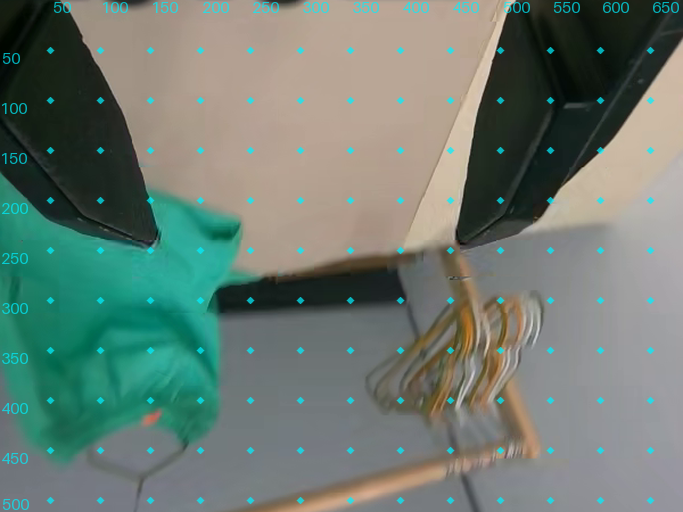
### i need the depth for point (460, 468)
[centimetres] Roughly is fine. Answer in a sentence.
Seen from the camera, point (460, 468) lies at a depth of 56 centimeters.

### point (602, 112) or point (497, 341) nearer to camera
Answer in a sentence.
Measured from the camera, the closer of point (602, 112) and point (497, 341) is point (602, 112).

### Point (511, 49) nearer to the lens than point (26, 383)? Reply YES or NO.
YES

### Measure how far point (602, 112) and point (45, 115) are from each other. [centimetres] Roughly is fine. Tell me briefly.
The estimated distance from point (45, 115) to point (602, 112) is 8 centimeters.

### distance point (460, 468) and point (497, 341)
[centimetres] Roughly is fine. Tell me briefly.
Point (460, 468) and point (497, 341) sit about 17 centimeters from each other.

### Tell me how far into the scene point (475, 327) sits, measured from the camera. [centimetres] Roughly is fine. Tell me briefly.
Measured from the camera, point (475, 327) is 53 centimeters away.

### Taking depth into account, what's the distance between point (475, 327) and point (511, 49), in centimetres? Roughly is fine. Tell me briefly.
Going straight from point (475, 327) to point (511, 49) covers 50 centimeters.

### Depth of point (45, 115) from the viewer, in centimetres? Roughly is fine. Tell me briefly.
The image puts point (45, 115) at a depth of 7 centimeters.

